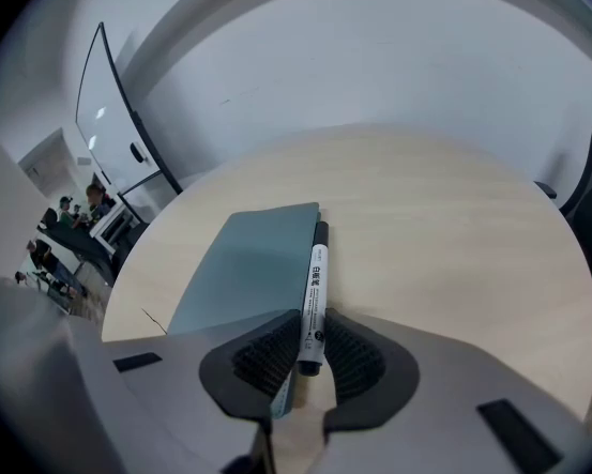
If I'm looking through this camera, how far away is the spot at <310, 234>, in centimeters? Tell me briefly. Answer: 18.6cm.
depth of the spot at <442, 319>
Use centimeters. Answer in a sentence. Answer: It's roughly 9.4cm from the lens.
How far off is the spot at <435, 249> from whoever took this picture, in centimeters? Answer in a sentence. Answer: The spot at <435, 249> sits about 13.4cm away.
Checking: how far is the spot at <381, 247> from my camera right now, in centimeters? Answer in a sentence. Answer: I'd estimate 15.8cm.
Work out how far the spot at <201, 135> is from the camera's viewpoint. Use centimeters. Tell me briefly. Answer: Depth: 83.3cm.
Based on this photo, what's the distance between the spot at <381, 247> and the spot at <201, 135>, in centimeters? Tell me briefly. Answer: Best guess: 115.2cm.
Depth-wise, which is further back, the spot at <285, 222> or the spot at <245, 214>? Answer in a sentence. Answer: The spot at <245, 214> is deeper.
